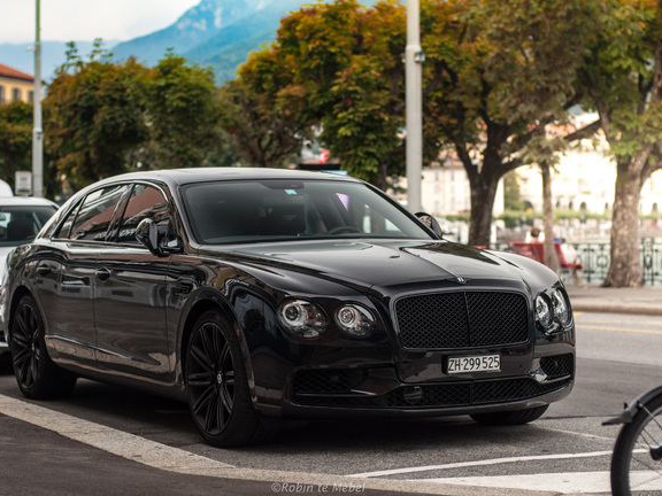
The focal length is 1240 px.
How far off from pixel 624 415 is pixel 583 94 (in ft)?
85.3

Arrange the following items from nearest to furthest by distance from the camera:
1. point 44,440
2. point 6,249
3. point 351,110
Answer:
point 44,440
point 6,249
point 351,110

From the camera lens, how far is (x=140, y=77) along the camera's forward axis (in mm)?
44801

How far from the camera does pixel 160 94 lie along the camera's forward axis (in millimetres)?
43155

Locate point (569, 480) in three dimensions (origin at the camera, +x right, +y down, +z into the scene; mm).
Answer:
(1101, 1075, 5720)

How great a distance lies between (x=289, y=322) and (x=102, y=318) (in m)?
2.12

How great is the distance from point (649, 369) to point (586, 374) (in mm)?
929

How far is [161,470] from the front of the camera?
6.05m

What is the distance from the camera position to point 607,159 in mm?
26255

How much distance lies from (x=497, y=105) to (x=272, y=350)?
2709cm

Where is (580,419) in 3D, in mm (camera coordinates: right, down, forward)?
(1592, 1094, 7889)

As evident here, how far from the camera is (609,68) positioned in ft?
87.2

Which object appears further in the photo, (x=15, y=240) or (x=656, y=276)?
(x=656, y=276)

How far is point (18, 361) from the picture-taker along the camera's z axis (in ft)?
30.5

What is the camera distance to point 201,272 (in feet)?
22.5

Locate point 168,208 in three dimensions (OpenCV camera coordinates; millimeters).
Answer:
(-1012, -247, 7677)

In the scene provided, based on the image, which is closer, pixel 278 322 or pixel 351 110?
pixel 278 322

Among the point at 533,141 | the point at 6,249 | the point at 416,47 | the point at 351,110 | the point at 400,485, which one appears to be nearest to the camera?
the point at 400,485

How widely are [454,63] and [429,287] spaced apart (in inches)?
1116

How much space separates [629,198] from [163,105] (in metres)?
21.3

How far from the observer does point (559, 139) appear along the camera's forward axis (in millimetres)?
25037

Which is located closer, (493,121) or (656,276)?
(656,276)

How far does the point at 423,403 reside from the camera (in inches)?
250
